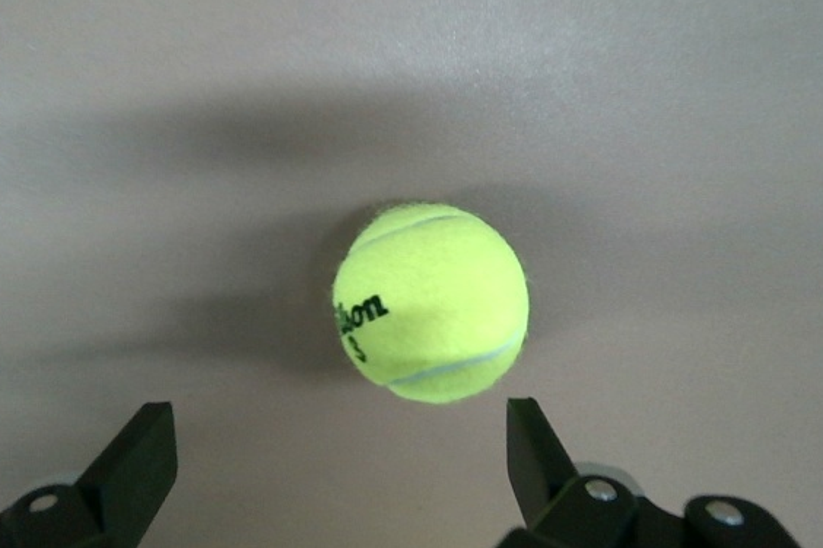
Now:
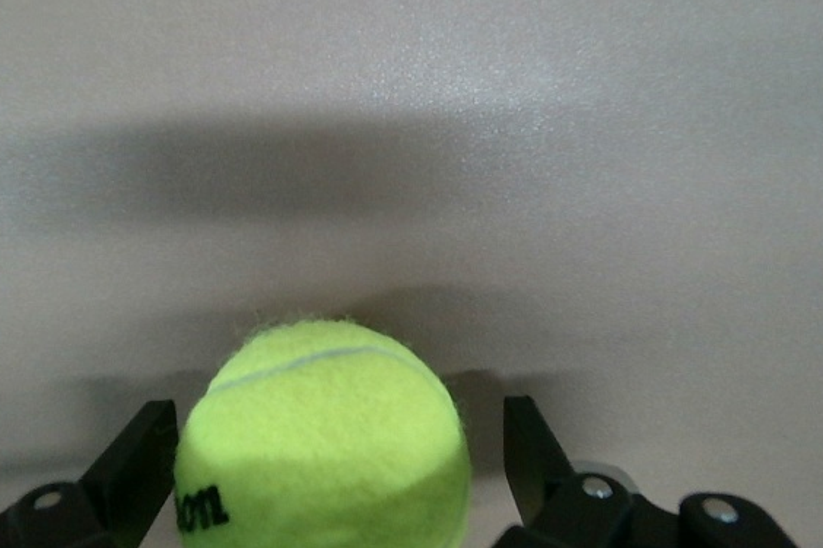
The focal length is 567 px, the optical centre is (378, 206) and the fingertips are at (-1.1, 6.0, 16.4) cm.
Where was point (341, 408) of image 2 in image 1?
[452, 246]
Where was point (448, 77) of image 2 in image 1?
[482, 44]
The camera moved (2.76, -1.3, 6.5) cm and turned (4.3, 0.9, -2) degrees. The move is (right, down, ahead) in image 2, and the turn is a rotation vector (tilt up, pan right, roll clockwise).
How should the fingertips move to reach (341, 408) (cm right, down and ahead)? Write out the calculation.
Same point in image 1: (452, 246)
Lens distortion: small
With the camera's turn undone = (452, 246) rotated by (-4.3, -0.9, 2) degrees = (441, 291)
Shift in y = 291 − 408 = -117 px
Pixels from centre = 291 − 206 = 85 px
Depth = (focal length × move down − pixels from centre × move ahead) / shift = (567 × (-1.3) − 85 × 6.5) / (-117) = (-737.1 − 552.5) / (-117) = -1289.6 / (-117) = 11.0 cm
Right of the camera = (x − centre x) × depth / focal length = (341 − 378) × 11.0 / 567 = -0.7 cm
Down from the camera = (y − centre y) × depth / focal length = (408 − 206) × 11.0 / 567 = 3.9 cm
From the fingertips = (right, down, depth) − fingertips = (-0.7, 3.9, 11.0) − (-1.1, 6.0, 16.4) = (0.4, -2.1, -5.4) cm
Between the fingers? no
